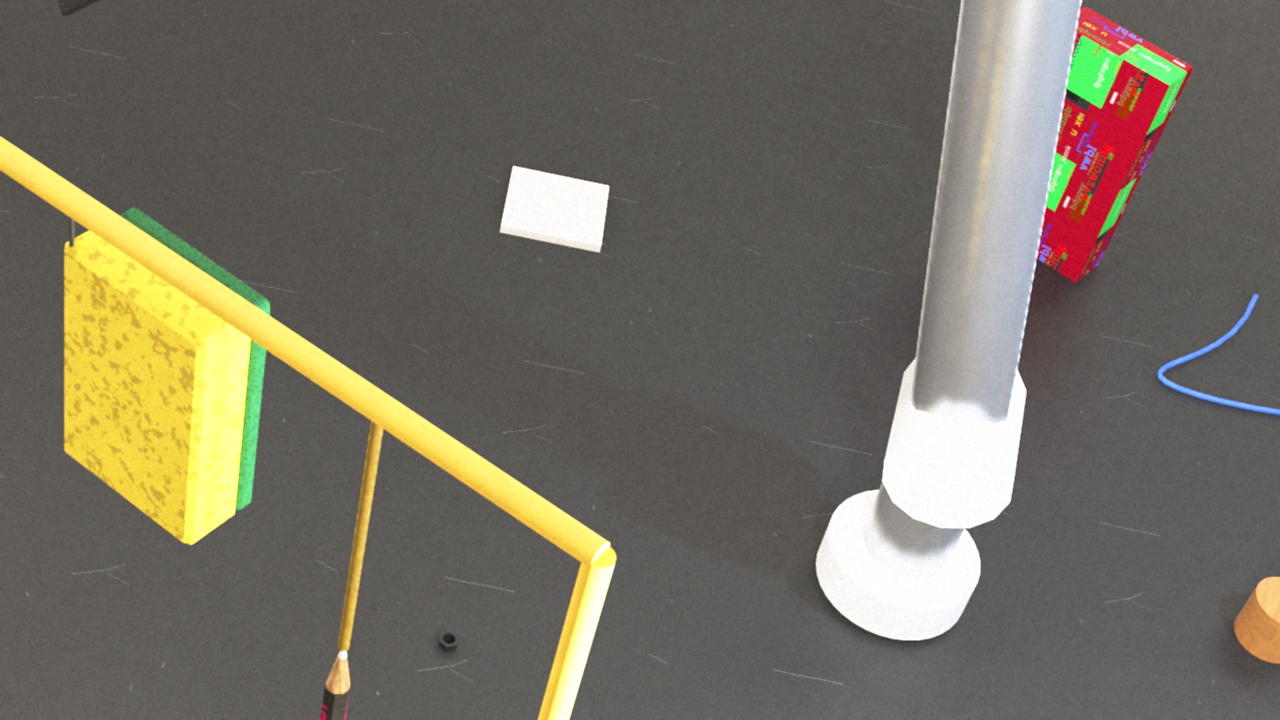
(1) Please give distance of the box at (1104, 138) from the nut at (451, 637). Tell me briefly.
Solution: Around 0.58 meters.
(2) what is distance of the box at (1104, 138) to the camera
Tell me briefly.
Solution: About 1.25 meters.
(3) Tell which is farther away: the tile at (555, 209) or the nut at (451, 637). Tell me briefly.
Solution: The farther one is the tile.
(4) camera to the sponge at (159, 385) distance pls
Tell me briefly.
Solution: Its depth is about 0.52 meters.
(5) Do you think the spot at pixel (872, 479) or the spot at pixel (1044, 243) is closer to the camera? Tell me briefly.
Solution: That's the spot at pixel (872, 479).
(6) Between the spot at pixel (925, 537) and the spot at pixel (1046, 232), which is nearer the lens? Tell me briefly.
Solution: It looks like the spot at pixel (925, 537) is nearer.
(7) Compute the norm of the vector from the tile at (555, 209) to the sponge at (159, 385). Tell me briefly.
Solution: Just about 0.74 meters.
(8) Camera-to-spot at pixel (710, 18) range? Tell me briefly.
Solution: Looks like 1.47 meters.
